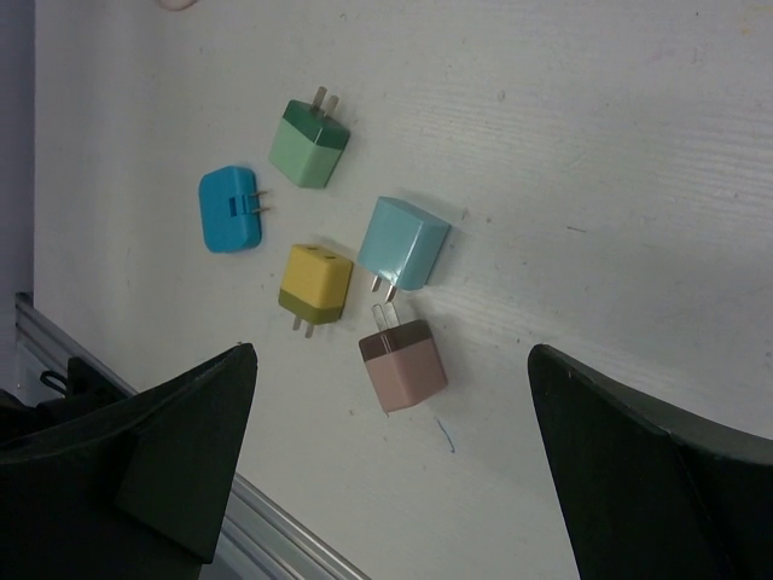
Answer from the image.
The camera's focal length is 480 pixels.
Q1. Please work out how wide the yellow plug is.
A1. about 4.5 cm

Q2. If I'm looking through this camera, how far away is the yellow plug?
A2. about 30.9 cm

